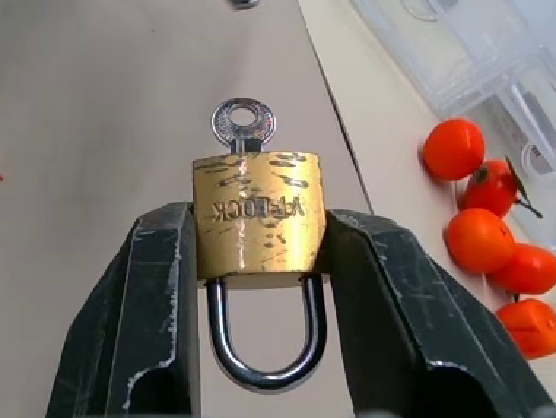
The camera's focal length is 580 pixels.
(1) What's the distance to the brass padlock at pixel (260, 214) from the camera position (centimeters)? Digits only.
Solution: 9.8
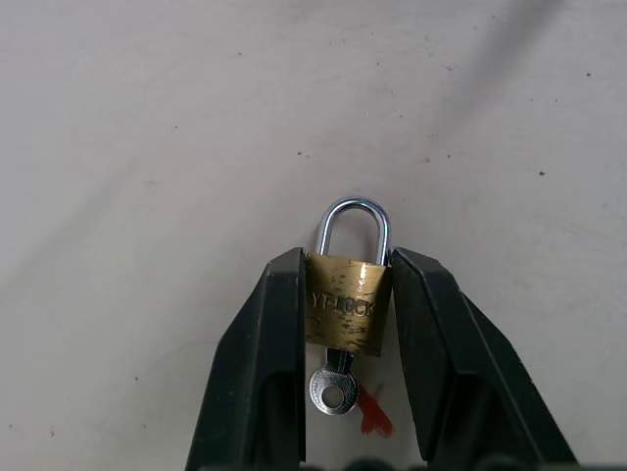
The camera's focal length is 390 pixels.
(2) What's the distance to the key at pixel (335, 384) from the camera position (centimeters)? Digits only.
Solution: 9.9
